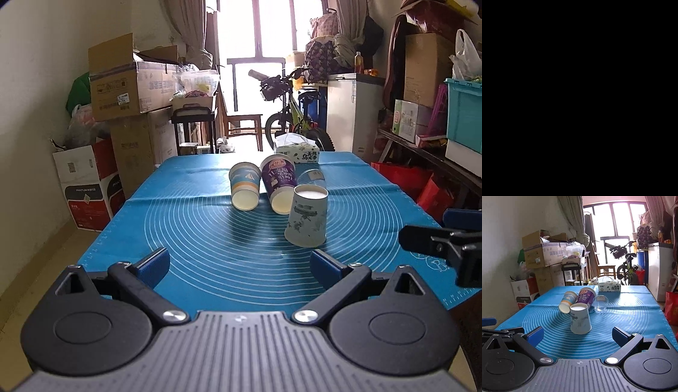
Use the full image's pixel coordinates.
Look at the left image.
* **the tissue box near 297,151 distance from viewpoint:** 24.8 inches.
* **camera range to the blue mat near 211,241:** 13.6 inches.
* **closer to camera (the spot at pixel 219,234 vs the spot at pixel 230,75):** The spot at pixel 219,234.
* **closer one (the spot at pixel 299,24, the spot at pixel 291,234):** The spot at pixel 291,234.
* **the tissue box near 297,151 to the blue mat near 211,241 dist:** 16.0 inches.
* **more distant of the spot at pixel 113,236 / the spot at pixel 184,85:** The spot at pixel 184,85.
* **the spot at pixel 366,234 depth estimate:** 13.1 inches.
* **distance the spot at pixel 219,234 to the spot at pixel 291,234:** 4.6 inches.
